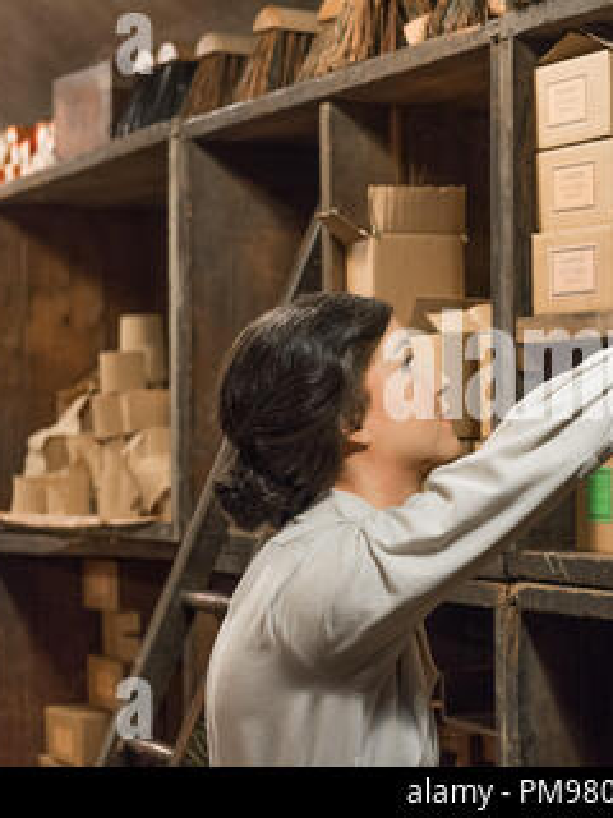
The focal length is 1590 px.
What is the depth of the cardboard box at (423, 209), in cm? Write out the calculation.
Endpoints: (367, 209), (466, 210)
Actual size: about 20.6 cm
Size in pixels = sqrt((466 - 367)^2 + (210 - 209)^2) = 99 px
Depth = focal length * actual size / size in pixels = 1590 * 20.6 / 99 = 330.8 cm
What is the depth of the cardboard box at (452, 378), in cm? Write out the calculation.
Endpoints: (465, 300), (457, 436)
Actual size: about 25.7 cm
Size in pixels = sqrt((465 - 457)^2 + (436 - 300)^2) = 136 px
Depth = focal length * actual size / size in pixels = 1590 * 25.7 / 136 = 300.5 cm
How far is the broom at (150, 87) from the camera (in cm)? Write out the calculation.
Endpoints: (168, 44), (131, 133)
Actual size: about 26.1 cm
Size in pixels = sqrt((168 - 131)^2 + (133 - 44)^2) = 96 px
Depth = focal length * actual size / size in pixels = 1590 * 26.1 / 96 = 432.3 cm
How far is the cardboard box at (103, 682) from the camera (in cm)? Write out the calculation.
Endpoints: (106, 656), (106, 710)
Actual size: about 17.0 cm
Size in pixels = 710 - 656 = 54 px
Depth = focal length * actual size / size in pixels = 1590 * 17.0 / 54 = 500.6 cm
